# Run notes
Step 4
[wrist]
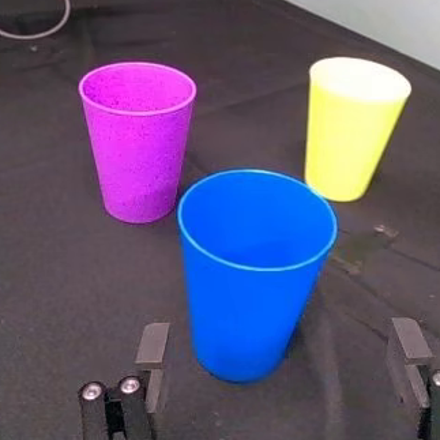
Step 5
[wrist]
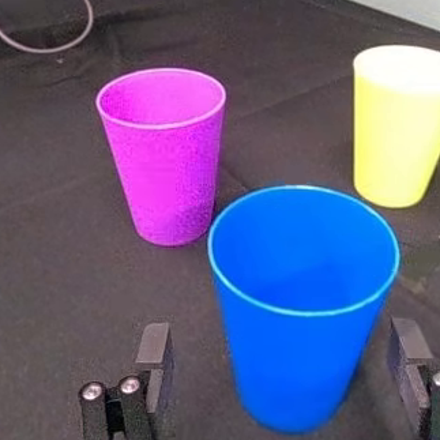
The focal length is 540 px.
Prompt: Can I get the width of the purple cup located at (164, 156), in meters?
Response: 0.055

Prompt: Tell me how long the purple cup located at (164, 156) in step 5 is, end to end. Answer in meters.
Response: 0.096

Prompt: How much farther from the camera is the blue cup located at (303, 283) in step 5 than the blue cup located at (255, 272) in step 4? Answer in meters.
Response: 0.040

